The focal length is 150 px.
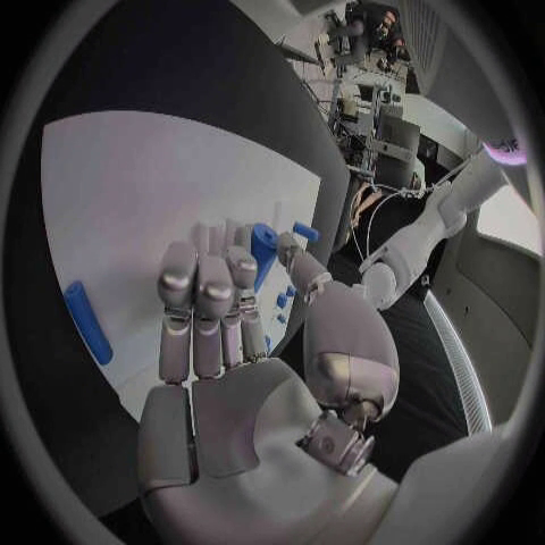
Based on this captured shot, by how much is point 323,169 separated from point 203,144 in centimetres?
29.1

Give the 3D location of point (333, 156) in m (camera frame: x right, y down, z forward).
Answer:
(0.167, -0.239, 0.330)

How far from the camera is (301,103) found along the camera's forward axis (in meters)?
0.171

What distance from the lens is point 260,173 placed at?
0.160 m

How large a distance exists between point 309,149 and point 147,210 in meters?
0.257

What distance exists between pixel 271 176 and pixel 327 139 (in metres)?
0.213

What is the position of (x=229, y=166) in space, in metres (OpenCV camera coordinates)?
(-0.036, -0.078, 0.126)

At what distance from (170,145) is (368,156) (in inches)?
53.06

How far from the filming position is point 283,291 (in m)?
0.323

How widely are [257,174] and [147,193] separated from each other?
11.3 centimetres

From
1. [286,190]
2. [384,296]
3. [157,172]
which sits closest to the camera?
[157,172]

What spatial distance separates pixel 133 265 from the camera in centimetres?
8.5

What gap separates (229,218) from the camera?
14.8 cm

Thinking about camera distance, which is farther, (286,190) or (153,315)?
(286,190)

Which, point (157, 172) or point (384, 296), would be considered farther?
point (384, 296)

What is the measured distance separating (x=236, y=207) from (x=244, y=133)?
62 millimetres

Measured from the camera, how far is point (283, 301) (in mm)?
292

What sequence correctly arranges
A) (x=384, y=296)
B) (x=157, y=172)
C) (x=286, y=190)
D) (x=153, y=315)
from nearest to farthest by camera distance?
1. (x=157, y=172)
2. (x=153, y=315)
3. (x=286, y=190)
4. (x=384, y=296)

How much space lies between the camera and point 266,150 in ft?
0.505

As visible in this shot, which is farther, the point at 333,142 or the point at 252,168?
the point at 333,142

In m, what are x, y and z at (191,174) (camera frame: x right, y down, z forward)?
(-0.060, -0.061, 0.101)

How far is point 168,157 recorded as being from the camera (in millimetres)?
82

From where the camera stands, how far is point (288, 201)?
0.227 metres
